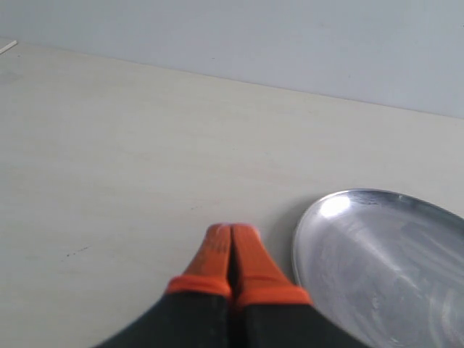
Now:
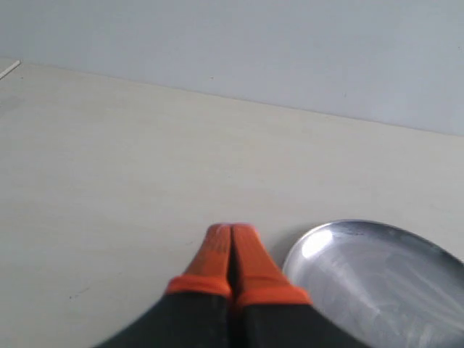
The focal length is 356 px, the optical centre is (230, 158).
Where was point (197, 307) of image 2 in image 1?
on the gripper
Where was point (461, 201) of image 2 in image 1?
out of view
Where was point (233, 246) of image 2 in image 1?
on the gripper
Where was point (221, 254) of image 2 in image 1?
on the gripper
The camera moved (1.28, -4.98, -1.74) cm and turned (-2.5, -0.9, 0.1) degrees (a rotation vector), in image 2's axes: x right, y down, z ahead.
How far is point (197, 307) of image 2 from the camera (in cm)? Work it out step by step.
Same point in image 1: it moves with the camera, so can't triangulate
Depth by eye ≈ 7.1 cm
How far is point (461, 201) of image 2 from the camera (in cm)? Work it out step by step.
Same point in image 1: out of view, so can't triangulate
Depth by eye ≈ 45.2 cm
